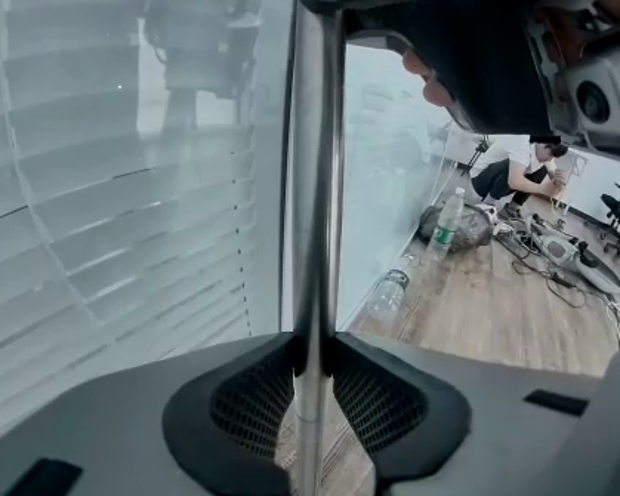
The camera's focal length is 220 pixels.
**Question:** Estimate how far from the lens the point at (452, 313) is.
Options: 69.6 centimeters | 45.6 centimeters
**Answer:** 69.6 centimeters

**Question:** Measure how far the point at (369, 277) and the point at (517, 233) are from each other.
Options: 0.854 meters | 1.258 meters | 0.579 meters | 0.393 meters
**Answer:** 1.258 meters

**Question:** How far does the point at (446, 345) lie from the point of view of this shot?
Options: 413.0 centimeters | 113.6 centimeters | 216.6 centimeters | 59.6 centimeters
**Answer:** 59.6 centimeters

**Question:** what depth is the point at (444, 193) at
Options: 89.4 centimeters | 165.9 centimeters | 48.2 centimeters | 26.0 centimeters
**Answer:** 165.9 centimeters

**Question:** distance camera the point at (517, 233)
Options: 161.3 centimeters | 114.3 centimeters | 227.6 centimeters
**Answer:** 114.3 centimeters

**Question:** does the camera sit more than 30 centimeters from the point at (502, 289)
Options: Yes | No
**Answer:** Yes

